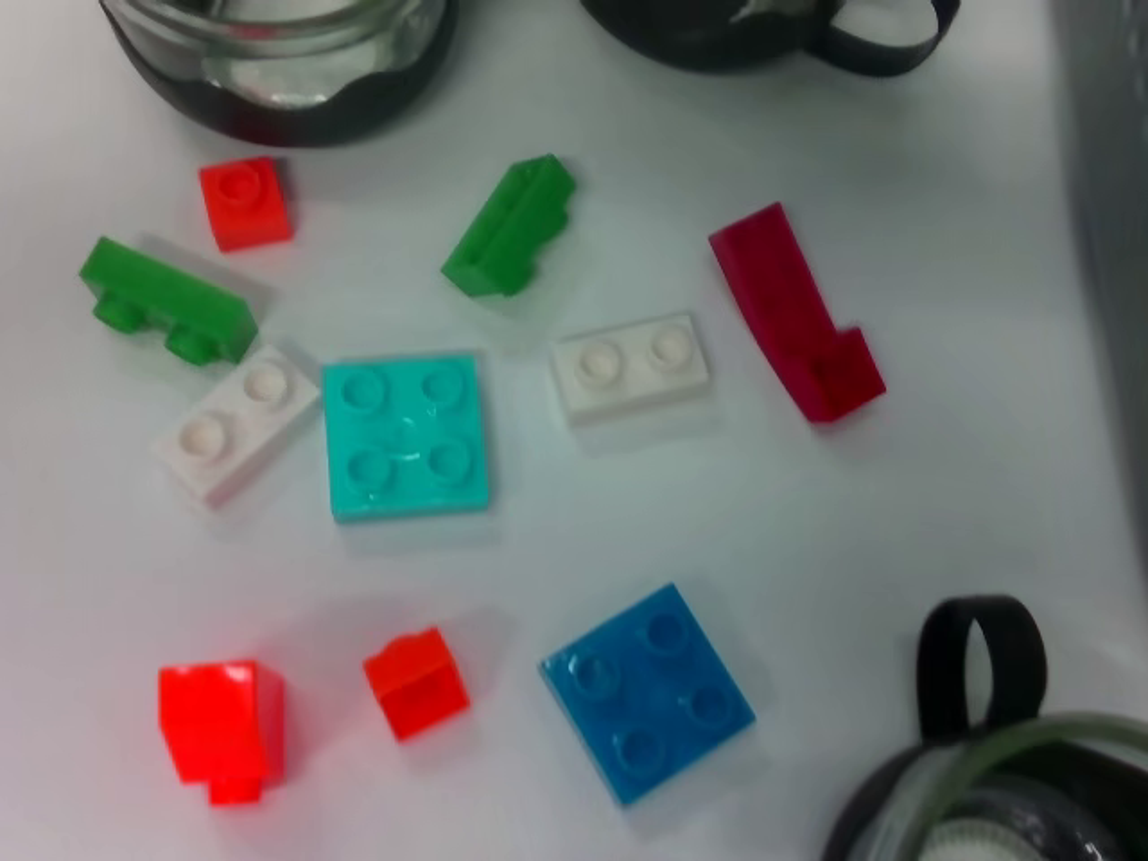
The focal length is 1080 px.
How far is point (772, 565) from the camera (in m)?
0.23
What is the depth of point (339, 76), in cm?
22.7
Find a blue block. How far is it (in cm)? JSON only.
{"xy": [643, 686], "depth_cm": 21.3}
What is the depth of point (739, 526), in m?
0.23
